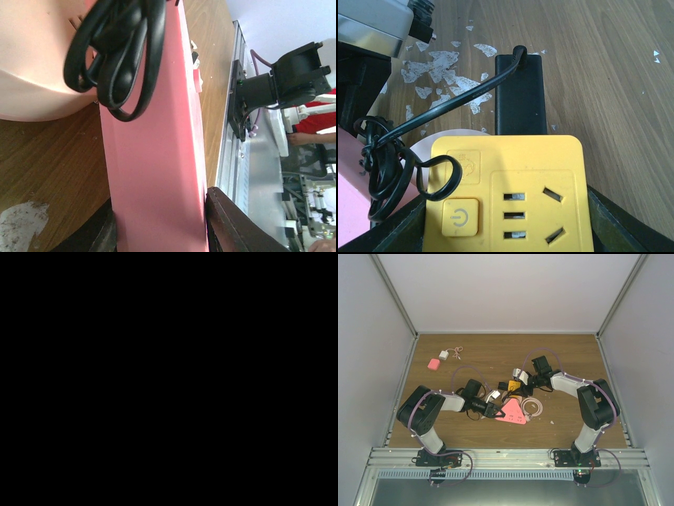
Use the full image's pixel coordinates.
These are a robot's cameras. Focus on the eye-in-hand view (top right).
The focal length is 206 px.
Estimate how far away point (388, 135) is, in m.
0.077
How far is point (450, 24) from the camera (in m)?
0.240
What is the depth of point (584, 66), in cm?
20.6
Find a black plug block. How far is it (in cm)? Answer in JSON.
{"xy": [519, 97], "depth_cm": 10.3}
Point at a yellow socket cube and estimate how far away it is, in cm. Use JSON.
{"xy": [511, 194], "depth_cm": 7.5}
